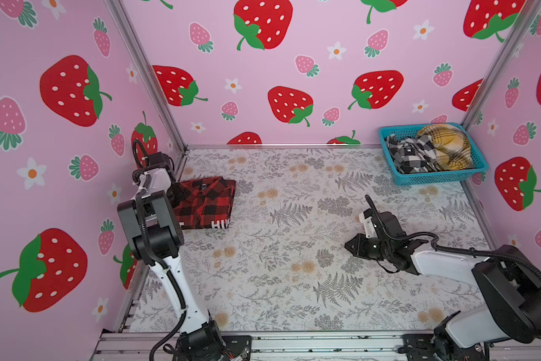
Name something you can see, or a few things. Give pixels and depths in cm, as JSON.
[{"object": "black white plaid shirt", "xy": [410, 155], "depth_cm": 106.4}, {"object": "yellow plaid shirt", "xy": [452, 149], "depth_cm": 108.6}, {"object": "teal plastic basket", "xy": [424, 153], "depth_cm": 109.0}]
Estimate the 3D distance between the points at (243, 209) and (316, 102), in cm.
49.2
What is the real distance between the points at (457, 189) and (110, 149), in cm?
118.4
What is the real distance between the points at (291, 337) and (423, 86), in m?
0.95
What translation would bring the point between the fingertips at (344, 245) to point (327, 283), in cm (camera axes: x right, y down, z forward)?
-5.8, 10.8, -4.1
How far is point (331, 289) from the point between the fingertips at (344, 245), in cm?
14.0
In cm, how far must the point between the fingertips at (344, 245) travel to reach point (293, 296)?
22.2
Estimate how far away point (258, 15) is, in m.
0.87
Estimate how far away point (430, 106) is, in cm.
112.7
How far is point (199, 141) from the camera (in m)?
1.24
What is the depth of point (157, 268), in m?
0.59
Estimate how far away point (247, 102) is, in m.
1.11
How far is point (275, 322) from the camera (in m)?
0.81
